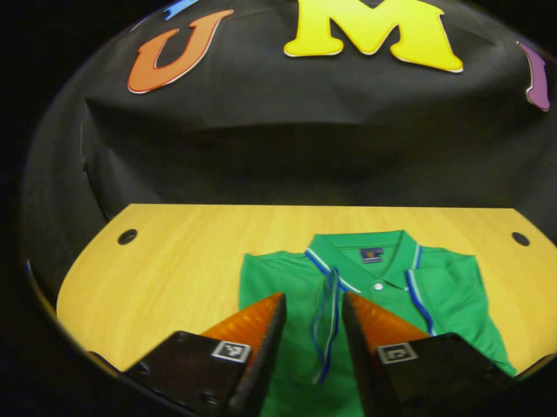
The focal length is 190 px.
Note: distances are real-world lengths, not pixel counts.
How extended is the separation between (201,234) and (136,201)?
377 millimetres

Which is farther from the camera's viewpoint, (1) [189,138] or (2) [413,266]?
(1) [189,138]

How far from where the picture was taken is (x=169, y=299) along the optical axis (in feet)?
0.599

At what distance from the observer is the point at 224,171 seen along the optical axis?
393 millimetres

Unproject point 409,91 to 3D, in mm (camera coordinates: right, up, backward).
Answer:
(219, 236, -197)

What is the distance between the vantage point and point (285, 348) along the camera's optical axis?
0.126 meters

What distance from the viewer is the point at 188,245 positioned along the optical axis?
0.270 m

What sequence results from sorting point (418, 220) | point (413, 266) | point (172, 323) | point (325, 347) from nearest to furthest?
1. point (325, 347)
2. point (172, 323)
3. point (413, 266)
4. point (418, 220)

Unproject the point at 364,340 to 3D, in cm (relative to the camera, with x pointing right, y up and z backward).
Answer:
(4.2, -7.7, -6.5)

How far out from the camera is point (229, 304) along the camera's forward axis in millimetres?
181

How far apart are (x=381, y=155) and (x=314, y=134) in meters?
0.137

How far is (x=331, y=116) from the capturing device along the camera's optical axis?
0.274m

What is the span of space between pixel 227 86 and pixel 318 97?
0.169m

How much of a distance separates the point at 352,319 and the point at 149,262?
297mm

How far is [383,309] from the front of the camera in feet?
0.310

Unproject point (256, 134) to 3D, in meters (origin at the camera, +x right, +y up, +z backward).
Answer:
(-0.045, 0.159, -0.324)

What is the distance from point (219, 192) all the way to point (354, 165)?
0.311 meters

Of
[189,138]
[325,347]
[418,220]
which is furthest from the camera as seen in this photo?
[189,138]

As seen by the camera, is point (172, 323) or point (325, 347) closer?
point (325, 347)

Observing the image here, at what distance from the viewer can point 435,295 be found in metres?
0.139

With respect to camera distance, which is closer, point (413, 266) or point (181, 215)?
point (413, 266)

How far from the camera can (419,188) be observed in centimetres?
32.4

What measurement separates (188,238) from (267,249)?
5.54 inches
